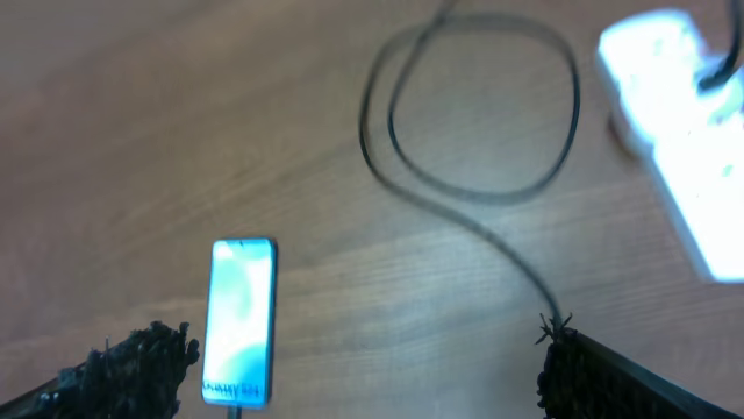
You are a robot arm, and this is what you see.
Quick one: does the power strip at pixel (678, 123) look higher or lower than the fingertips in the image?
In the image, the power strip at pixel (678, 123) appears higher than the fingertips.
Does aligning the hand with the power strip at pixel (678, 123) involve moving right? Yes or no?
Yes.
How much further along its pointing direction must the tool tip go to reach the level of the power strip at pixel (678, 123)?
184 millimeters in the pointing direction.
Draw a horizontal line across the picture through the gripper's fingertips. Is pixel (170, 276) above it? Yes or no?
Yes.
